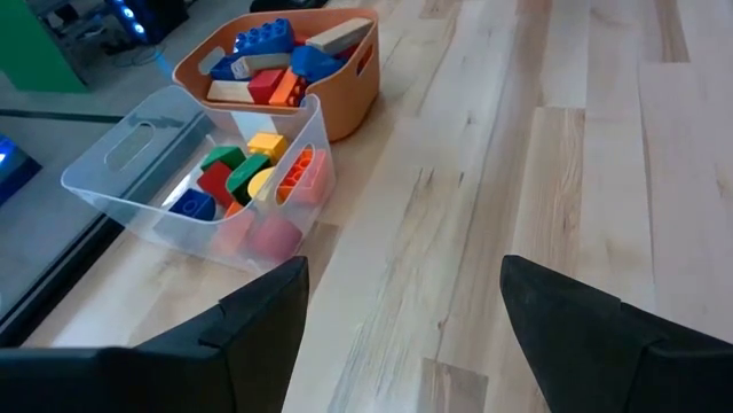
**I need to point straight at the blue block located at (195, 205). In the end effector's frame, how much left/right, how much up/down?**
left 6.5 in; down 2.1 in

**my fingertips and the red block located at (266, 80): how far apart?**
approximately 12.6 in

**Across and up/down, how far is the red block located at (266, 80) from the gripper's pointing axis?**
left 4.5 in; up 2.0 in

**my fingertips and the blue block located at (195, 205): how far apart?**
approximately 10.8 in

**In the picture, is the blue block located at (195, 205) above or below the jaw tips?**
above

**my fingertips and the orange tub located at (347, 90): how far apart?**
approximately 10.8 in

